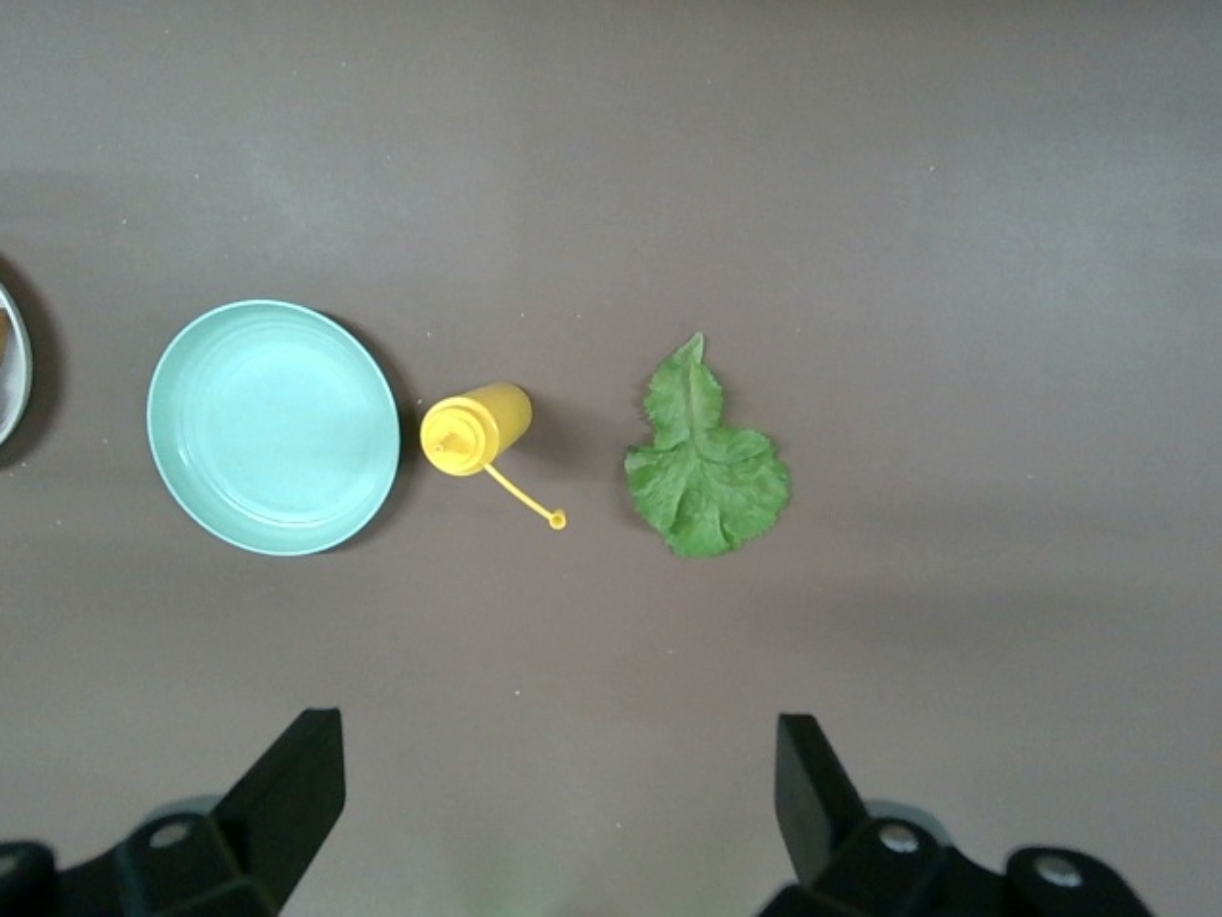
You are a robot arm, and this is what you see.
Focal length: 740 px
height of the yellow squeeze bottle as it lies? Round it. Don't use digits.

six inches

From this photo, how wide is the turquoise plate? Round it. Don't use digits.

eight inches

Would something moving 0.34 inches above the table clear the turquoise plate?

no

